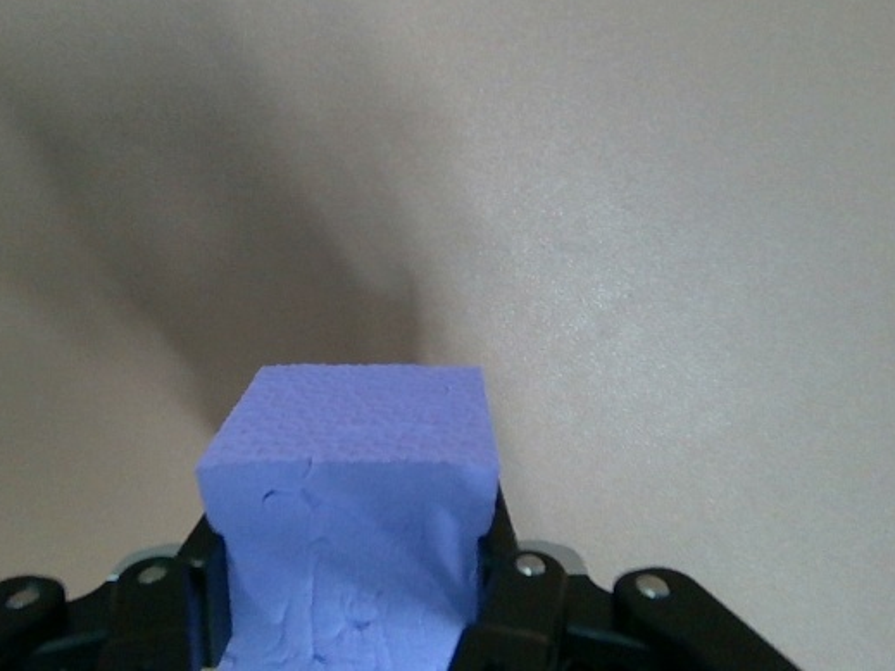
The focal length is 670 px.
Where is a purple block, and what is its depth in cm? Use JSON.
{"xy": [350, 476], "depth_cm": 12.1}
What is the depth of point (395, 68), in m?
0.210
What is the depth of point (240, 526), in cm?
12.5
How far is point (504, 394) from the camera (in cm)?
22.4
